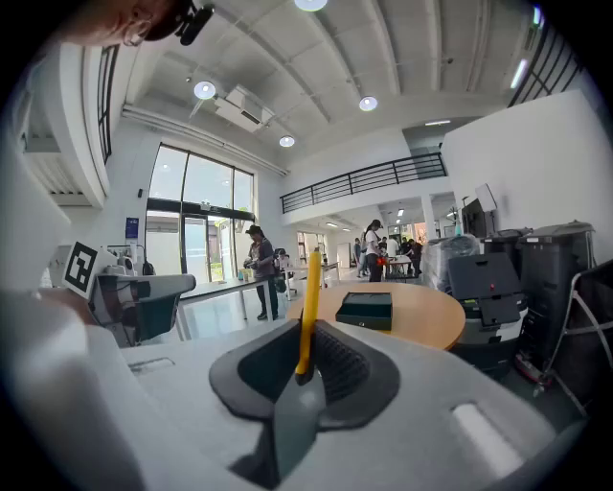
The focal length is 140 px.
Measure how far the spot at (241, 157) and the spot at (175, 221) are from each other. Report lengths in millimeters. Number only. 2982
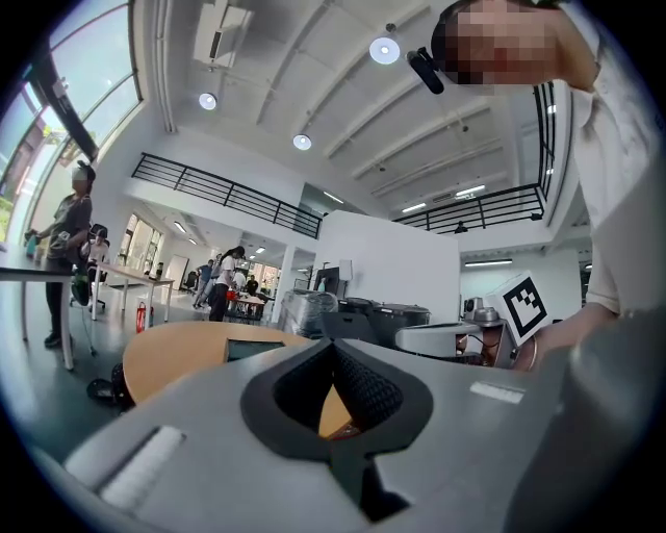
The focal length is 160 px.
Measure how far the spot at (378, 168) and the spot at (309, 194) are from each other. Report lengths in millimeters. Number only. 3032
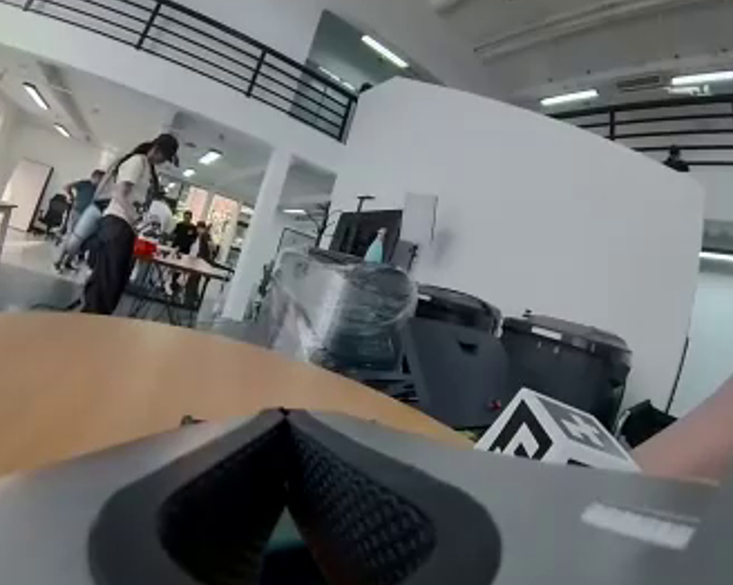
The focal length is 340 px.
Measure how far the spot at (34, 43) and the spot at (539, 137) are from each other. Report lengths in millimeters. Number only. 4950
